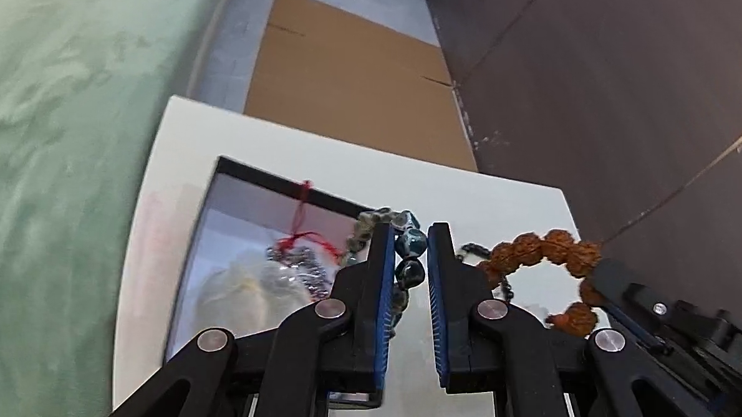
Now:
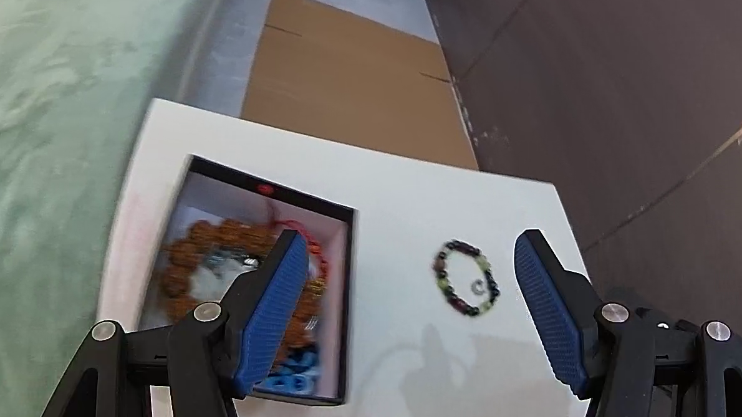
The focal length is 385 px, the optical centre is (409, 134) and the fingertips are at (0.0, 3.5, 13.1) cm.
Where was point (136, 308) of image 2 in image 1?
[156, 313]
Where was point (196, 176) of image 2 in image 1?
[223, 177]
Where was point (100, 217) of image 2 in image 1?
[116, 217]
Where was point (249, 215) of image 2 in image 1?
[275, 219]
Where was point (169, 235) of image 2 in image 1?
[195, 239]
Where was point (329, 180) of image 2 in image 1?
[349, 182]
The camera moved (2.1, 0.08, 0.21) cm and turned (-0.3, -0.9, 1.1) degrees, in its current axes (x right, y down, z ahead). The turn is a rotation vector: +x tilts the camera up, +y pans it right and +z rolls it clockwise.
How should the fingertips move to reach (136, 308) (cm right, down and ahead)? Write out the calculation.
Same point in image 1: (156, 313)
Lens distortion: too large to triangulate
Depth by eye ≈ 16.3 cm
Right of the camera ≈ -15.7 cm
Down from the camera ≈ 10.0 cm
Offset = (right, down, depth) - fingertips = (-15.7, 10.0, 16.3) - (0.0, 3.5, 13.1) = (-15.7, 6.5, 3.2) cm
Between the fingers? no
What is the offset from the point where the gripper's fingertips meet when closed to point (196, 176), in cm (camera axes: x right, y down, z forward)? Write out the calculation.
Same point in image 1: (223, 177)
Lens distortion: too large to triangulate
Depth by eye ≈ 18.9 cm
Right of the camera ≈ -11.8 cm
Down from the camera ≈ 2.3 cm
Offset = (right, down, depth) - fingertips = (-11.8, 2.3, 18.9) - (0.0, 3.5, 13.1) = (-11.8, -1.2, 5.8) cm
Between the fingers? no
